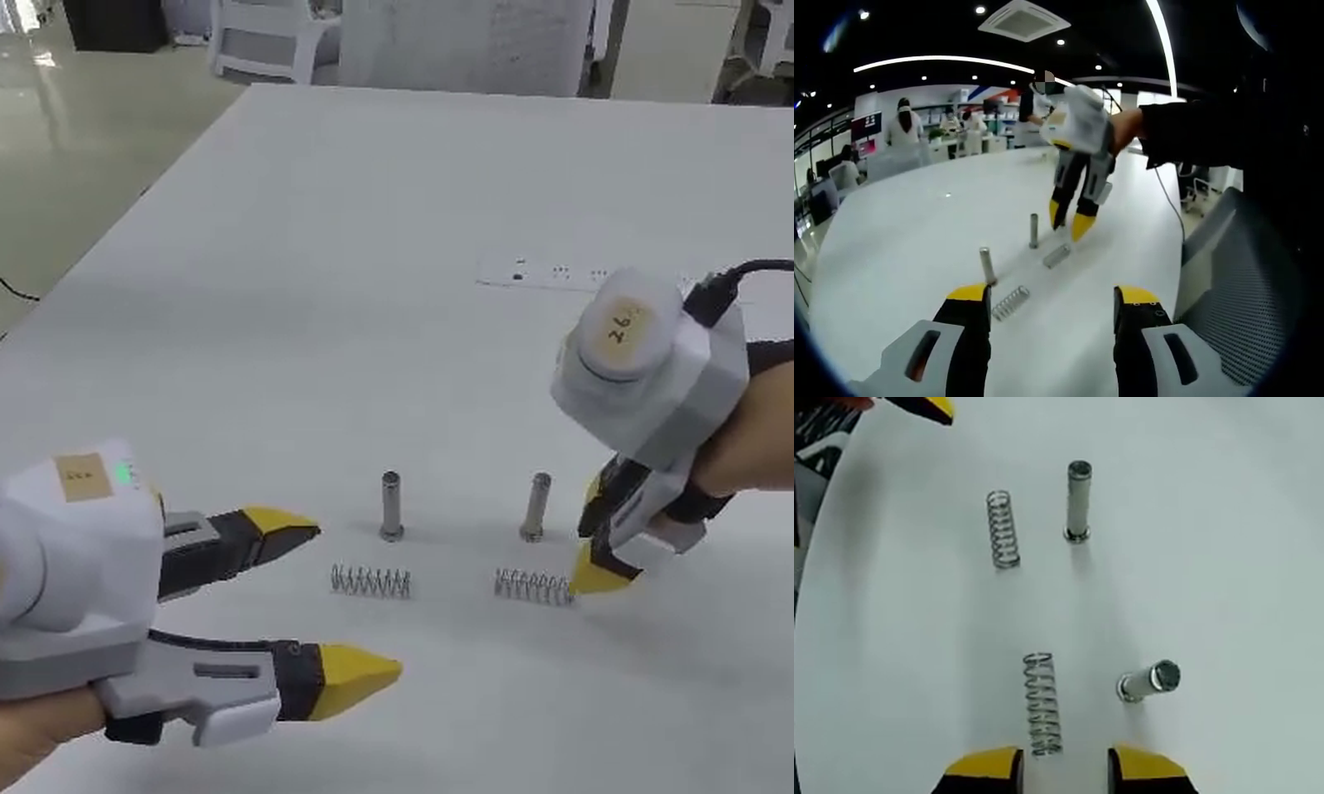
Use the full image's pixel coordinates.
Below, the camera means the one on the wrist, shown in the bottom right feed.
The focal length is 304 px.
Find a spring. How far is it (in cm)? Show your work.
Position in the image: (1041, 703)
Edges: (1035, 652), (1047, 756)
Apparent size = √((1047 - 1035)² + (756 - 652)²) = 105 px
Physical size ≈ 5.6 cm
Depth = focal length · physical size / apparent size = 304 · 5.6 / 105 = 16.2 cm
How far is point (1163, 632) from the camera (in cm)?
16.3
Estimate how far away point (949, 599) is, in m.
0.17
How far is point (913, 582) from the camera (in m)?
0.18
